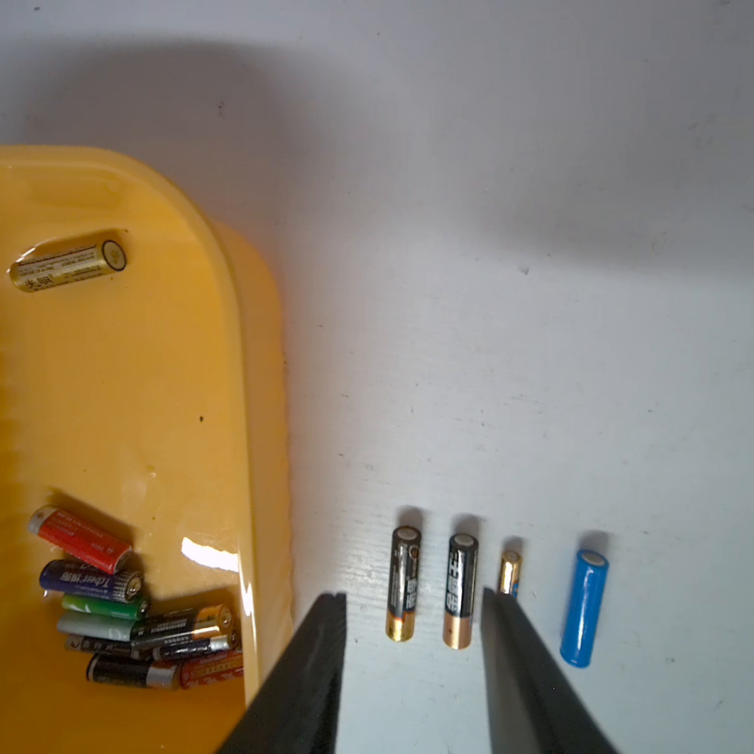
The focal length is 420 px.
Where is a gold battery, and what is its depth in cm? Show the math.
Location: (66, 260)
Edge pixels: (9, 274), (123, 247)
Apparent size = sqrt((123 - 9)^2 + (274 - 247)^2) = 117 px
True size: about 5.2 cm
Depth = focal length * true size / apparent size = 420 * 5.2 / 117 = 18.7 cm
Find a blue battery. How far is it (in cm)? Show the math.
Location: (590, 561)
Edge pixels: (573, 666), (594, 552)
Apparent size = sqrt((594 - 573)^2 + (666 - 552)^2) = 116 px
True size: about 5.1 cm
Depth = focal length * true size / apparent size = 420 * 5.1 / 116 = 18.5 cm
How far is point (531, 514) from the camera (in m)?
0.197
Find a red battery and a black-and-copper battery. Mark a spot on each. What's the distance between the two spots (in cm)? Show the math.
Red battery: at (58, 527), depth: about 20.7 cm
Black-and-copper battery: at (406, 538), depth: about 19.5 cm
Difference across the image: about 17.0 cm
Depth difference = 20.7 - 19.5 = 1.2 cm
Distance = sqrt(difference across the image^2 + depth difference^2) = sqrt(17.0^2 + 1.2^2) = 17.0 cm
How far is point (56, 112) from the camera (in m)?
0.190
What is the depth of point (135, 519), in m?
0.214
